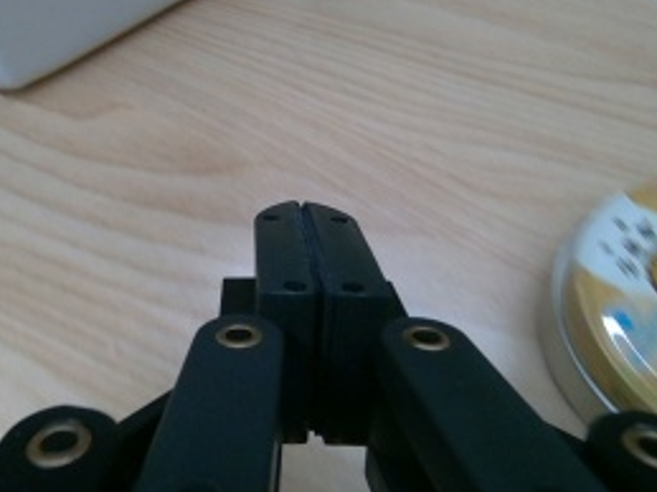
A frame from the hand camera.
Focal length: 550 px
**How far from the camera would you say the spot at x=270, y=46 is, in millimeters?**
199 mm or so.

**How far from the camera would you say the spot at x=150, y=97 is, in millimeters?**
183 mm or so.

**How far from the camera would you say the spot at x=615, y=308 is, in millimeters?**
125 mm or so.

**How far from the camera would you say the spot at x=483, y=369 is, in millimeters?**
71 mm or so.

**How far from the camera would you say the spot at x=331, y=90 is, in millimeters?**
188 mm or so.

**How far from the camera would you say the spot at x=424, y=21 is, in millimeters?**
209 mm or so.

